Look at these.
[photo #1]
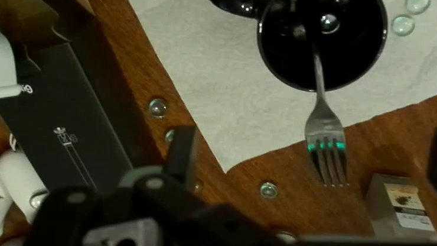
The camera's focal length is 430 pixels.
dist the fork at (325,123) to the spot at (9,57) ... 21.8 cm
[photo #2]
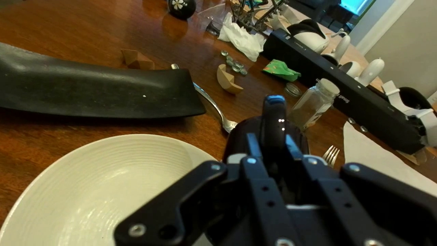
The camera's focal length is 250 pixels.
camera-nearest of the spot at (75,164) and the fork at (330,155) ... the spot at (75,164)
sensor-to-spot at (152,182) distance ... 27.6 cm
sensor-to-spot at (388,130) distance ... 62.8 cm
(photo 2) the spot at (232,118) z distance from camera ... 44.1 cm
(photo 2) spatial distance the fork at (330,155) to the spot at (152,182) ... 35.1 cm
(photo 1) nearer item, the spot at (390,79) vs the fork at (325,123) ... the fork at (325,123)
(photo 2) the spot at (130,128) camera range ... 32.4 cm
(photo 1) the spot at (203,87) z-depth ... 39.7 cm
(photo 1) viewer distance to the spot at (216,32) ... 36.9 cm
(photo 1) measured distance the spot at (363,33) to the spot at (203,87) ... 15.7 cm
